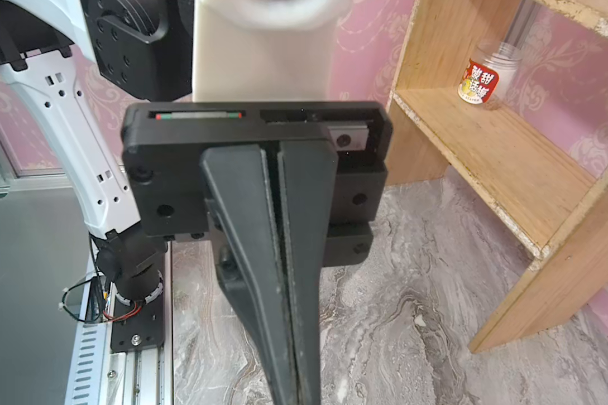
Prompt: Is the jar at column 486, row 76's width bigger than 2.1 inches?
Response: yes

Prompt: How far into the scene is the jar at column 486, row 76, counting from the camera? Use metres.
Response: 0.640 metres

